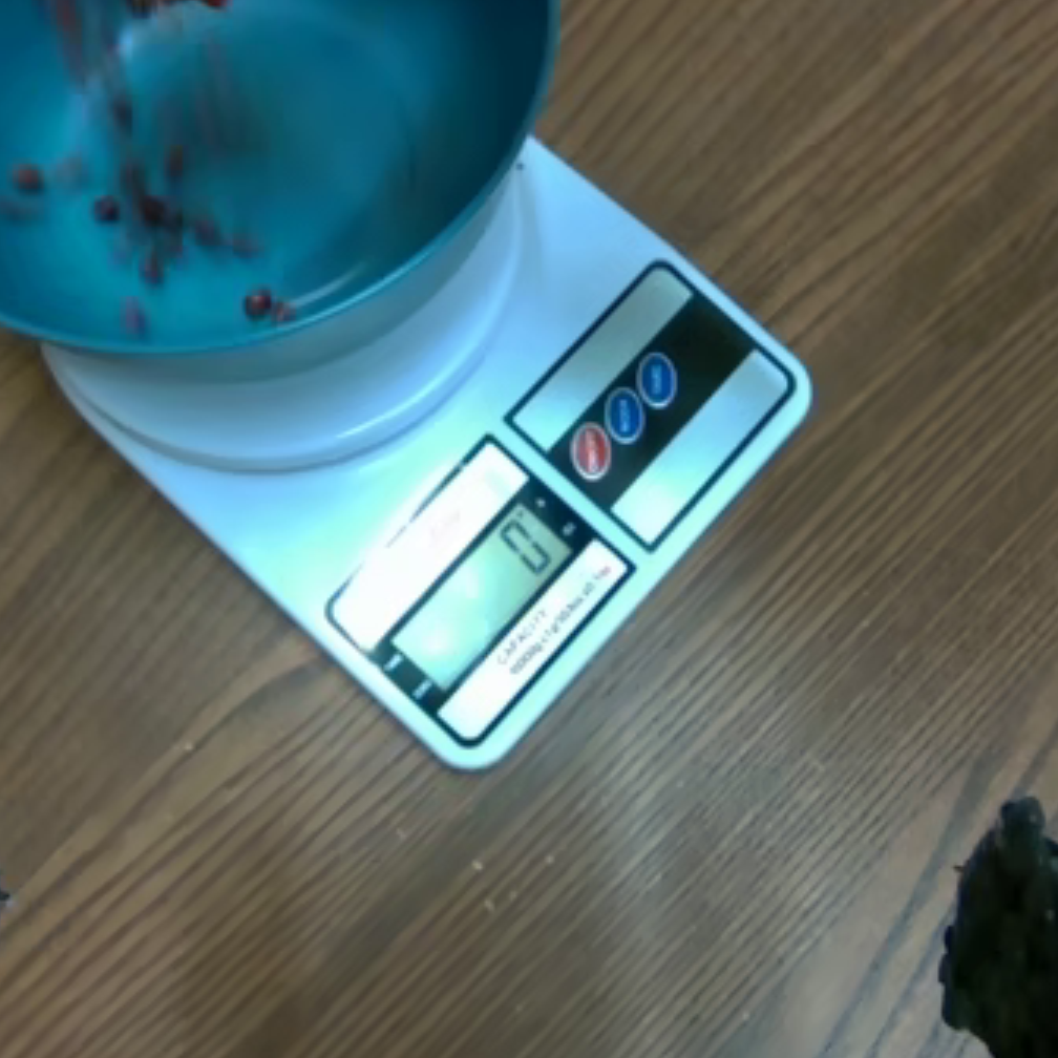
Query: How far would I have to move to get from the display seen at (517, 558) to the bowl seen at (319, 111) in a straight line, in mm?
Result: Roughly 139 millimetres
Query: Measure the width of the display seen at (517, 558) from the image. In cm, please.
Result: Roughly 2.1 centimetres
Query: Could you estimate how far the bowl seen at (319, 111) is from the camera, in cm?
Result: Roughly 29.0 centimetres
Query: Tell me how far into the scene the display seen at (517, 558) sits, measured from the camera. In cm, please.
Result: Roughly 28.0 centimetres
